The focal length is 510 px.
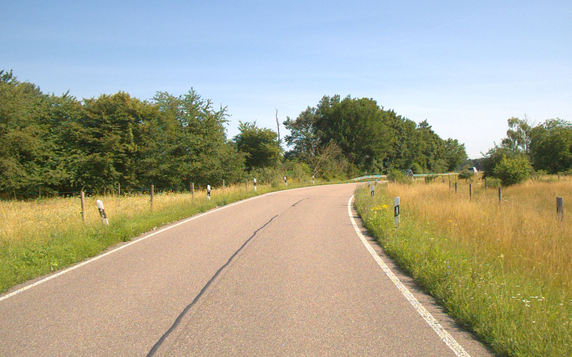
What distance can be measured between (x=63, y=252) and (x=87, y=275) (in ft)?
4.79

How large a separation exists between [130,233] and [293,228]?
4.37 metres

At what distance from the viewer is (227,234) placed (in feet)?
42.2

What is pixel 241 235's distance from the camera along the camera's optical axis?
12.6m

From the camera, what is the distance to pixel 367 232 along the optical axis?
45.1ft

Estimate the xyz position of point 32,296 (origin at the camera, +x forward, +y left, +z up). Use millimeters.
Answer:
(6889, 3415, -1521)

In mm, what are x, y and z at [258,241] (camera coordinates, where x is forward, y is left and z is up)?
(11480, 621, -1354)

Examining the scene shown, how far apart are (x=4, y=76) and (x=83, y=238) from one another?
142 feet

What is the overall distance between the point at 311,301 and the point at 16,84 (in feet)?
155

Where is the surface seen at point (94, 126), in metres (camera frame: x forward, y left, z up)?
(54.62, 20.58, 5.35)

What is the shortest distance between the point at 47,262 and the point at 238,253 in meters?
3.35

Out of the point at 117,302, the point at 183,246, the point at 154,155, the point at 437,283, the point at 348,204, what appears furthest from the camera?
the point at 154,155

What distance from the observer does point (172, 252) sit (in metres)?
10.3

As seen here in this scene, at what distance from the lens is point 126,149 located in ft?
155

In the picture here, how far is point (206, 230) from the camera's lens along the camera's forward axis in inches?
550

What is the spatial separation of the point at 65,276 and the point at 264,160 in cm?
5100

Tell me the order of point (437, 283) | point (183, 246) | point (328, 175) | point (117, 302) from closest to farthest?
point (117, 302), point (437, 283), point (183, 246), point (328, 175)

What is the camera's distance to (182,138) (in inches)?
2213

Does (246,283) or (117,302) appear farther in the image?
(246,283)

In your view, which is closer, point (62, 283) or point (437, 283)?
point (437, 283)

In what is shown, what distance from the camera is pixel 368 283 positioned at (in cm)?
726

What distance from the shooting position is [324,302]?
612 centimetres

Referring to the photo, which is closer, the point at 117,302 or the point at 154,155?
the point at 117,302
